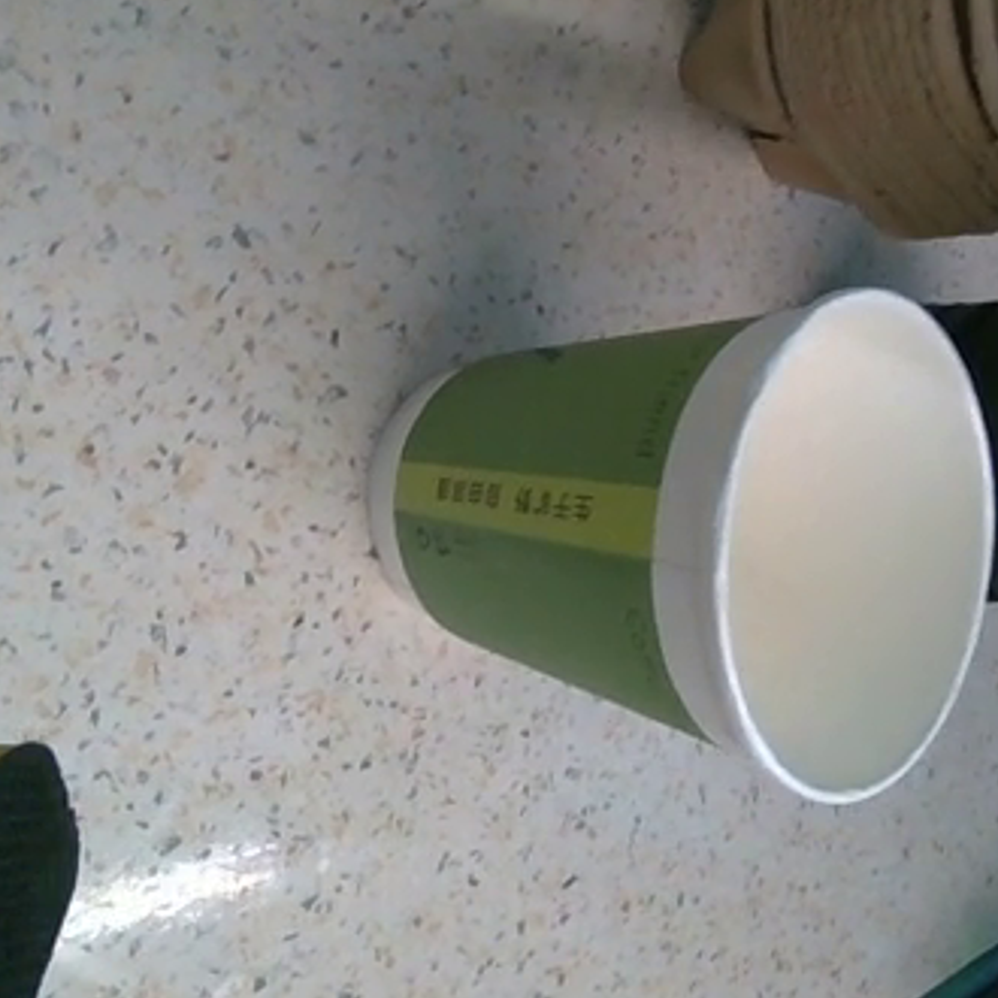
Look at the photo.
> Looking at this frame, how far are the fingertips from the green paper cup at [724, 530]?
82 millimeters
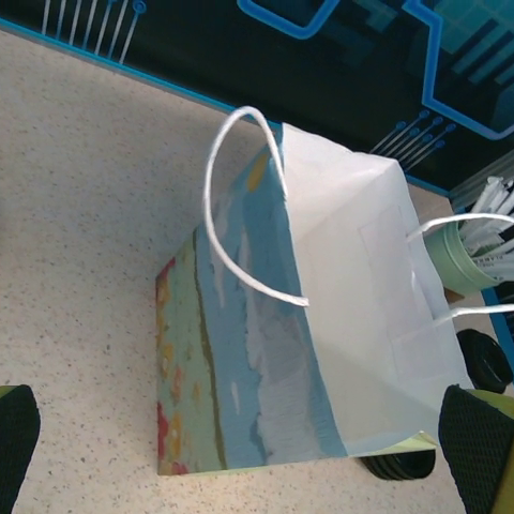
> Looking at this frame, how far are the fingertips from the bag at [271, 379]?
157 millimeters
